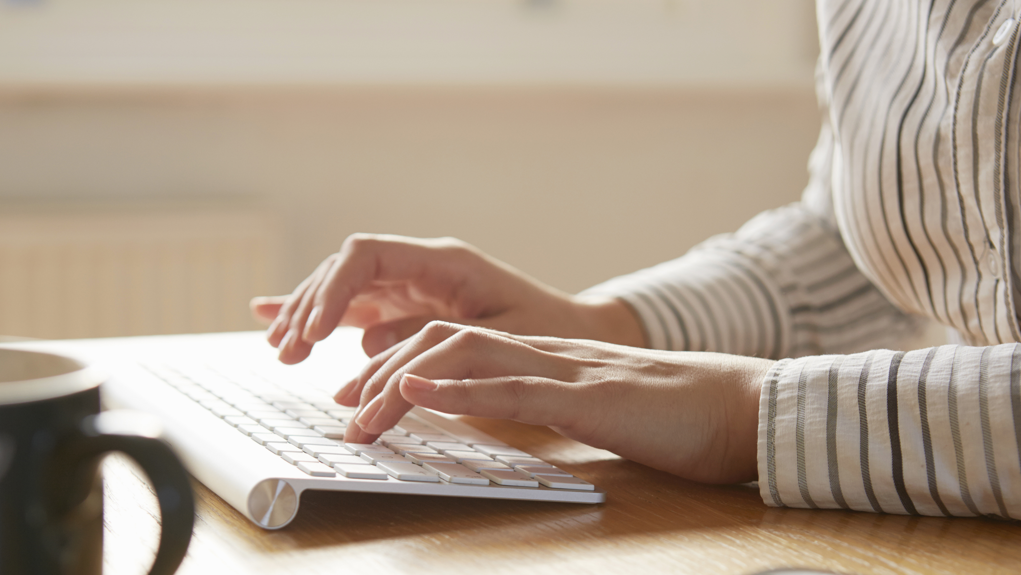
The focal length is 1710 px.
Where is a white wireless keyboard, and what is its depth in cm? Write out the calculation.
Pixel: (301, 430)
Edges: (32, 346), (604, 500)
Size in pixels = sqrt((604 - 32)^2 + (500 - 346)^2) = 592 px
Actual size: about 22.8 cm
Depth = focal length * actual size / size in pixels = 1710 * 22.8 / 592 = 65.9 cm
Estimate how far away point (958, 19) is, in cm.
72.8
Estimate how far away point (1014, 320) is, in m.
0.720
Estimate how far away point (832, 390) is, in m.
0.632
